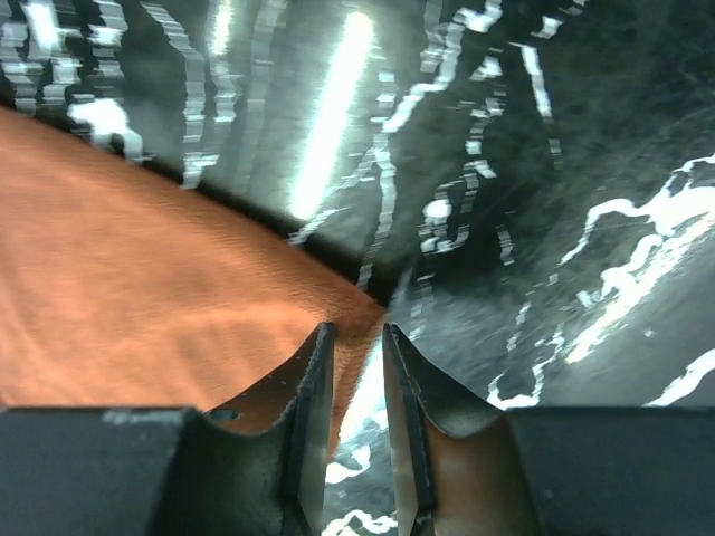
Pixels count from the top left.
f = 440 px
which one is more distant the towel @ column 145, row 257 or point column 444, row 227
The towel @ column 145, row 257.
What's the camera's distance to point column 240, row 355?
19.7 centimeters.
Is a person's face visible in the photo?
No, there is no person's face visible in the photo.
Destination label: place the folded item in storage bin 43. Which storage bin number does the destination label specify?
Storage bin 43
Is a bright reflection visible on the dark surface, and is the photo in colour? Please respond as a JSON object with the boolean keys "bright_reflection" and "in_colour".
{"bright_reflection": true, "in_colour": true}
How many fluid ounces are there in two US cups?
16 US fluid ounces
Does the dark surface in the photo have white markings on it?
Yes, it does.
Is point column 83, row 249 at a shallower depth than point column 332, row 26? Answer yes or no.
No.
